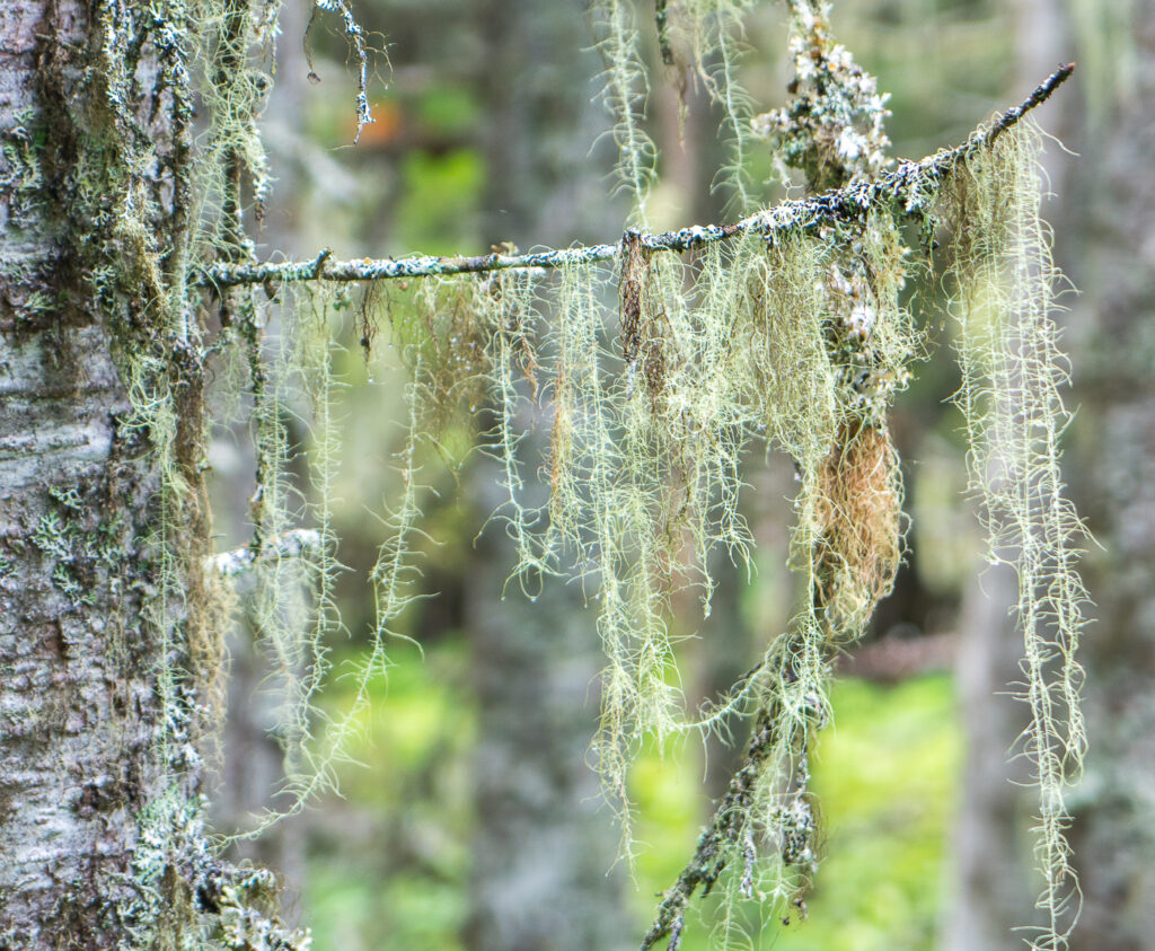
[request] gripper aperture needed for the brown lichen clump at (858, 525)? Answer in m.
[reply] Around 0.040m across.
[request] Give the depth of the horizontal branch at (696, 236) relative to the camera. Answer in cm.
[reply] It's roughly 70.4cm from the lens.
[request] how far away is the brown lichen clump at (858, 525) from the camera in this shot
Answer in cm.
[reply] Around 74.4cm.
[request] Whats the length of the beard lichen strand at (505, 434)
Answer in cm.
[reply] It measures roughly 16.5cm.
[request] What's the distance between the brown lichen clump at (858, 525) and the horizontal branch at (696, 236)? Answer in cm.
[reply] It's about 16.5cm.
